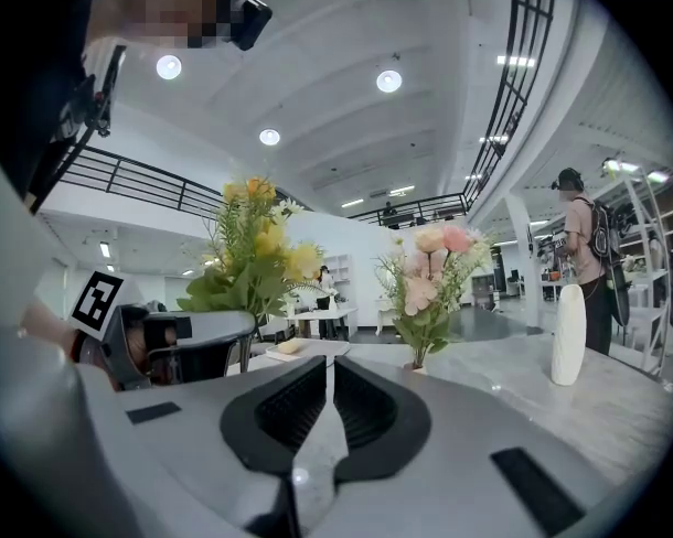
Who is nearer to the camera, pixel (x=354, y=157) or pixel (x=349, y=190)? Pixel (x=354, y=157)
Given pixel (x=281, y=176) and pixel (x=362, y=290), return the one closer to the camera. Pixel (x=362, y=290)
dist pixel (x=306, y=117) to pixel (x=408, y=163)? Roughly 13.0 ft
